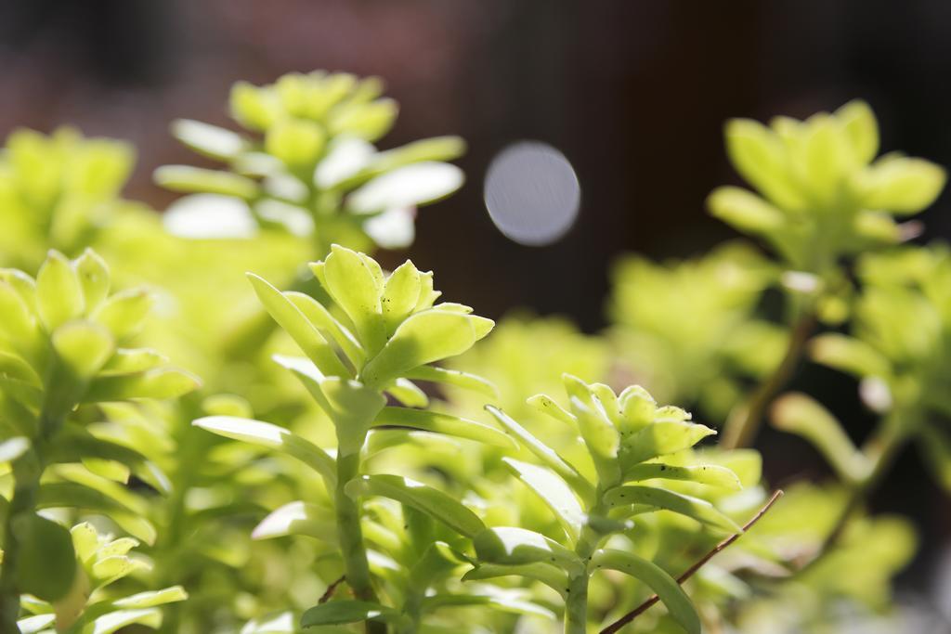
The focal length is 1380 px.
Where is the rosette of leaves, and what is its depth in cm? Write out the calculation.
Pixel: (309, 165)
Opposite edges: (155, 174), (461, 154)
Span in the image = √((461 − 155)² + (174 − 154)²) = 307 px
True span ≈ 4.4 cm
Distance = focal length × true span ÷ span in the image = 1380 × 4.4 ÷ 307 = 19.8 cm
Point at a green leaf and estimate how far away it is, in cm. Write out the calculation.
Pixel: (272, 441)
Opposite edges: (200, 419), (334, 466)
Span in the image = √((334 − 200)² + (466 − 419)²) = 142 px
True span ≈ 1.5 cm
Distance = focal length × true span ÷ span in the image = 1380 × 1.5 ÷ 142 = 14.6 cm
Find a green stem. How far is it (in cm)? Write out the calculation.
Pixel: (866, 484)
Opposite edges: (800, 573), (903, 421)
Span in the image = √((903 − 800)² + (573 − 421)²) = 184 px
True span ≈ 2.8 cm
Distance = focal length × true span ÷ span in the image = 1380 × 2.8 ÷ 184 = 21.0 cm
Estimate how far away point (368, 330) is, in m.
0.15
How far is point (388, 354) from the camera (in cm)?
14.8
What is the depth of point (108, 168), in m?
0.21
